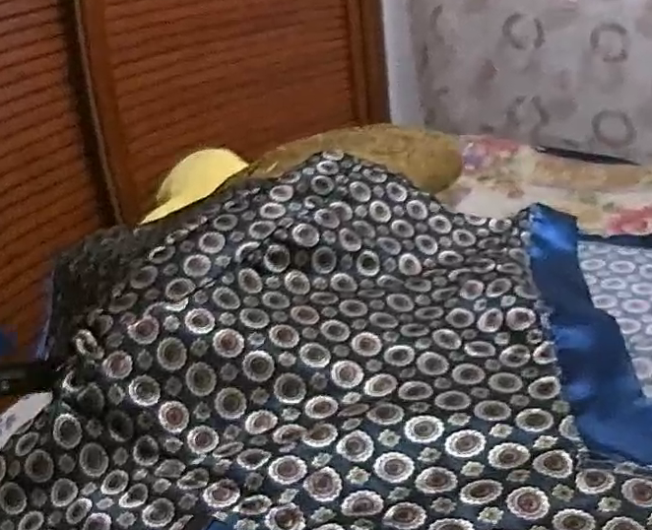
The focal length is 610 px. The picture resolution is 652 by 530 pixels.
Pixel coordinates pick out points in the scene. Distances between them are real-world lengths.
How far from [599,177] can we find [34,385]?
1.298m

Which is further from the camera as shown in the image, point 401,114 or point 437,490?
point 401,114

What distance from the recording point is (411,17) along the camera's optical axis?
7.369 feet

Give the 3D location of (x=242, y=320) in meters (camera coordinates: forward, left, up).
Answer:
(0.323, 0.045, -0.029)

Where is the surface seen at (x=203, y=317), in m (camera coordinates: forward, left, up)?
(0.319, 0.066, -0.026)

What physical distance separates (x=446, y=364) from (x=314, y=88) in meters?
1.099

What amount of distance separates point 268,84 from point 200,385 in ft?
3.231

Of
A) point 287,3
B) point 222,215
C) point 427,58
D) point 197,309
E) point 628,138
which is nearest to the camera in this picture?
point 197,309

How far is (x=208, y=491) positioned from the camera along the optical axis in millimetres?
247

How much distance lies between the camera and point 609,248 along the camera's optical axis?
0.383m

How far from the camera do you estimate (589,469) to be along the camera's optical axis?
0.693 ft

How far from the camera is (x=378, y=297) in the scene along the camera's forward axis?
1.189 ft

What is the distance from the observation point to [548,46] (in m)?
1.977

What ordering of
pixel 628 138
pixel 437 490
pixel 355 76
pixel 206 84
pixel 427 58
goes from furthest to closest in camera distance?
pixel 427 58 > pixel 628 138 > pixel 355 76 > pixel 206 84 > pixel 437 490

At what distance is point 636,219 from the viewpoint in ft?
3.601

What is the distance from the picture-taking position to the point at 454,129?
233.3 centimetres

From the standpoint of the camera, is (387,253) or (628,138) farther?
(628,138)

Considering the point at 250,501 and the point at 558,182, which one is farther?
the point at 558,182

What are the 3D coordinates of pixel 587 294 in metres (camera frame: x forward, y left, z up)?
(0.333, -0.153, -0.015)

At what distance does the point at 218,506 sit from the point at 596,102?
6.830 feet

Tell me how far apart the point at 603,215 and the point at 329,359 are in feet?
3.288

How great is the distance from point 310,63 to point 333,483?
1167 millimetres

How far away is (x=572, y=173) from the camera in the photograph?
4.409ft
